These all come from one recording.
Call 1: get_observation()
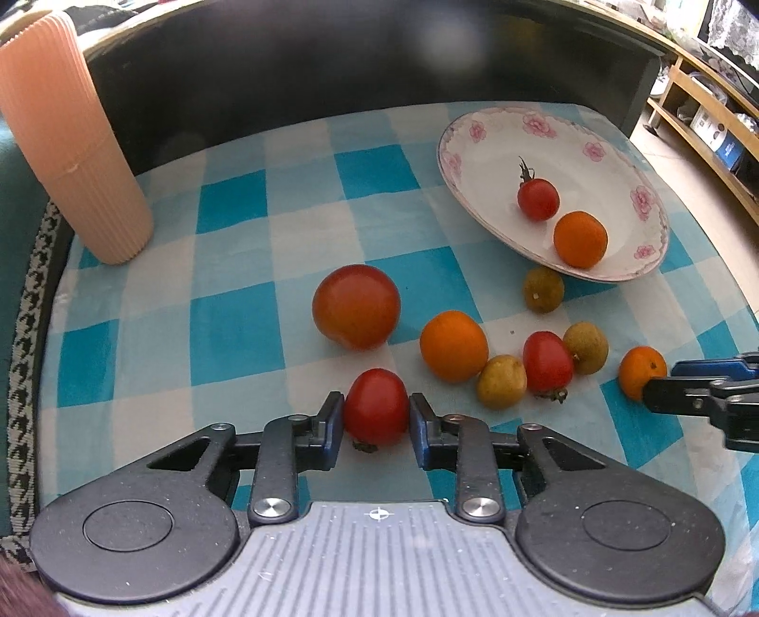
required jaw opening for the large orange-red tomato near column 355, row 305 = 4.2 cm
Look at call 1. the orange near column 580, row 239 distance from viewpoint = 18.8 cm
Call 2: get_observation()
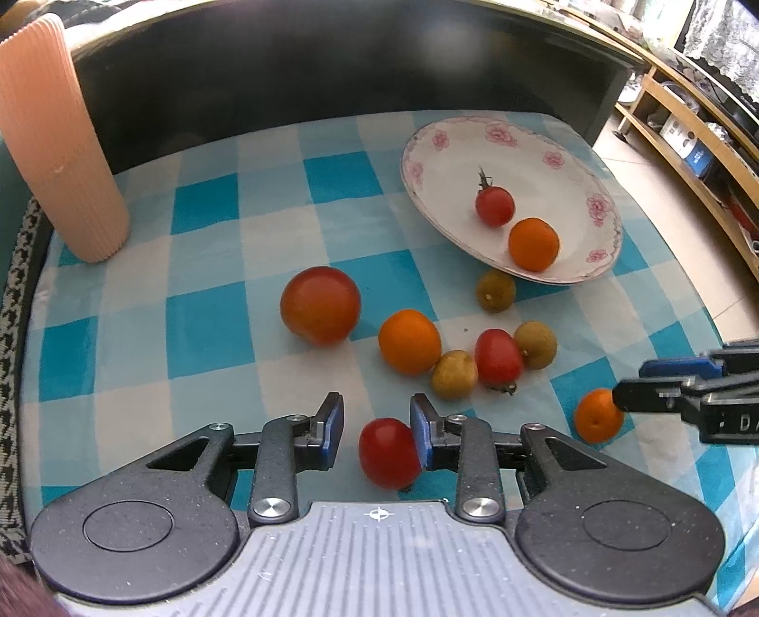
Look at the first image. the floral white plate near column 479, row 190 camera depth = 23.3 cm
